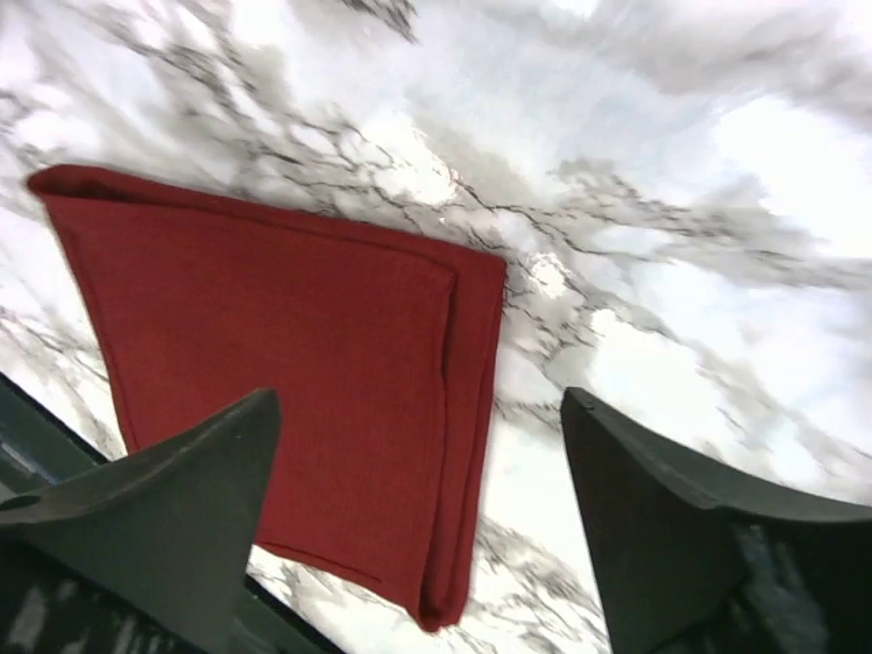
does the gripper need to shift left to line up with the dark red cloth napkin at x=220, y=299
(yes/no)
Yes.
how much further forward from fingertips to the dark red cloth napkin
Measure in m. Digits only.
0.114
